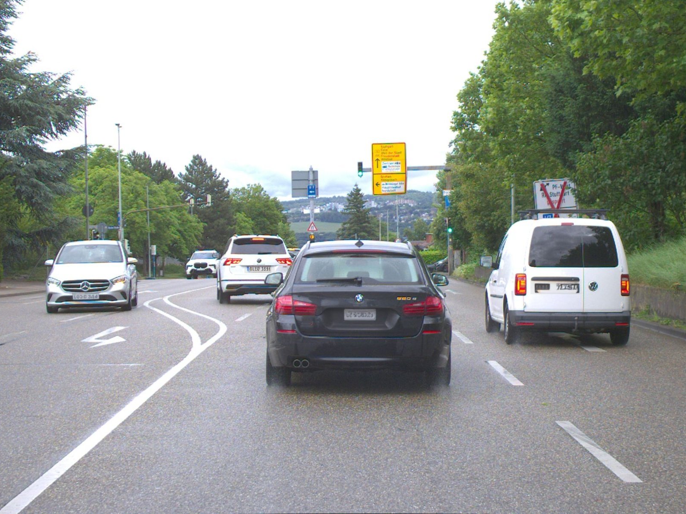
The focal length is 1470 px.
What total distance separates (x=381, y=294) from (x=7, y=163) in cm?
4558

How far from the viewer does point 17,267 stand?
57.6 metres

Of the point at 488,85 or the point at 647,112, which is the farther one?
the point at 488,85

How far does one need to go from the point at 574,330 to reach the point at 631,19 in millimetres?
12045

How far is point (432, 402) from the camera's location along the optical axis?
44.3 ft

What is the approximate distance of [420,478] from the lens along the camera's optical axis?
9.38 m

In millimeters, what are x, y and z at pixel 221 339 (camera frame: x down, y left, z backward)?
(1192, 1778, -21407)

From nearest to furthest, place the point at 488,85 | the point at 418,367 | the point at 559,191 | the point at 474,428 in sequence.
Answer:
the point at 474,428, the point at 418,367, the point at 559,191, the point at 488,85

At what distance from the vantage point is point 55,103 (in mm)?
65180

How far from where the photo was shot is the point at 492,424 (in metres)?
12.1

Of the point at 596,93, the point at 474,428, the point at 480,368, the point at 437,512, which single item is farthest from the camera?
the point at 596,93

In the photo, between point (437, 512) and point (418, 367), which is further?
point (418, 367)

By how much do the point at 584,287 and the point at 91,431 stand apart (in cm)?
978

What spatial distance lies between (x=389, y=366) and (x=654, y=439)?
115 inches

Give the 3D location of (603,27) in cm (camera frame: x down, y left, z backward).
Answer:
(-431, -491, -2768)

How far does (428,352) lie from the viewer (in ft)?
43.4

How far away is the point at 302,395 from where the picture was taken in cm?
1387

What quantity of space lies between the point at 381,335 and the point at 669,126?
19.9m

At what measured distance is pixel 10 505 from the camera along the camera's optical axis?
8.26 m

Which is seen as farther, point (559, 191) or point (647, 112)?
point (559, 191)

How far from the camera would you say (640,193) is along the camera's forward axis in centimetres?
3091

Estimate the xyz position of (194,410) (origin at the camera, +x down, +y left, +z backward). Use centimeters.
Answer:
(135, 131, -1296)

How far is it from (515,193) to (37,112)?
847 inches
